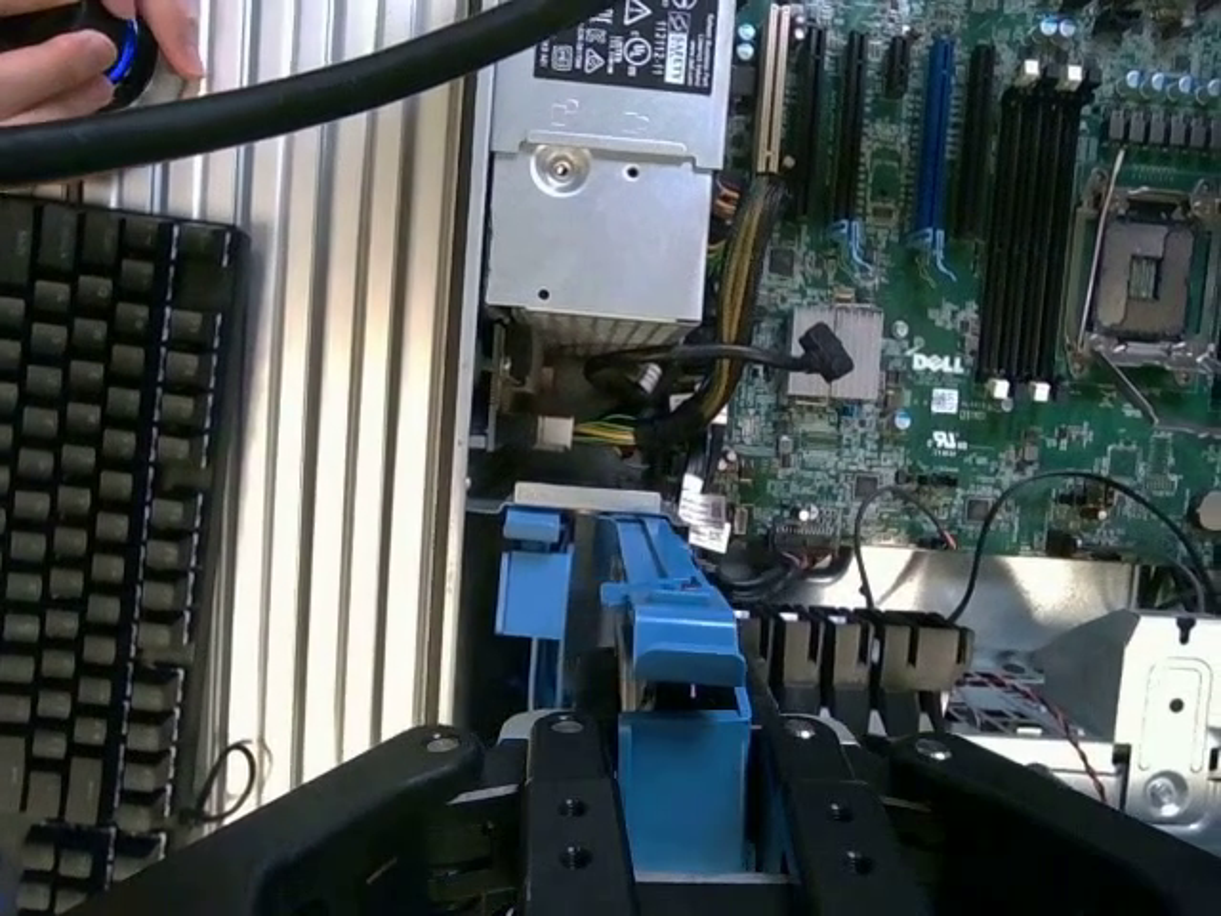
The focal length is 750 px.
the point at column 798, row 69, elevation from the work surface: 0.018 m
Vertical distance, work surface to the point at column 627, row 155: 0.167 m
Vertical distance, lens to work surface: 0.383 m
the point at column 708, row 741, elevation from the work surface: 0.273 m
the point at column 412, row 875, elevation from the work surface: 0.291 m
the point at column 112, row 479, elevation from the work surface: 0.041 m
